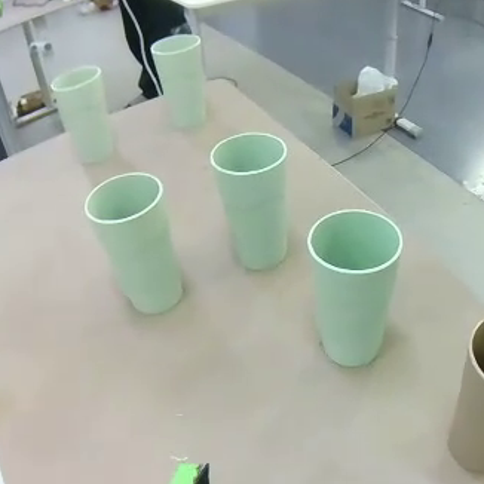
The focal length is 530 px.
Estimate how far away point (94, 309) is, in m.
0.647
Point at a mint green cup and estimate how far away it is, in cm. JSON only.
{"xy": [355, 245], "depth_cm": 53.2}
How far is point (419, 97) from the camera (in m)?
2.835
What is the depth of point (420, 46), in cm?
334.3
